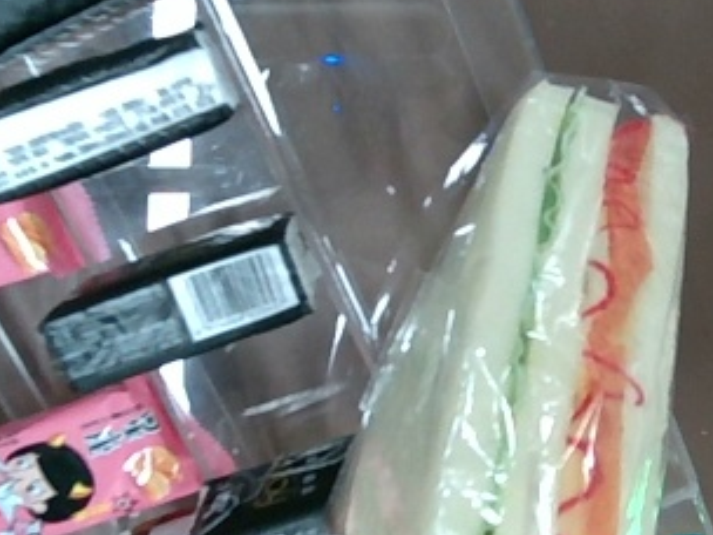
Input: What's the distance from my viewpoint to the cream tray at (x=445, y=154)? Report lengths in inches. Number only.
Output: cream tray not found
Input: am i right that the surface at (x=362, y=38) is further from camera than the surface at (x=594, y=278)
(yes/no)
Output: yes
Input: Where in the image can you see the sandwich?
Output: (x=531, y=381)
Input: What is the distance between the camera and the surface at (x=367, y=64)? Report lengths in inches. Number only.
Output: 15.3
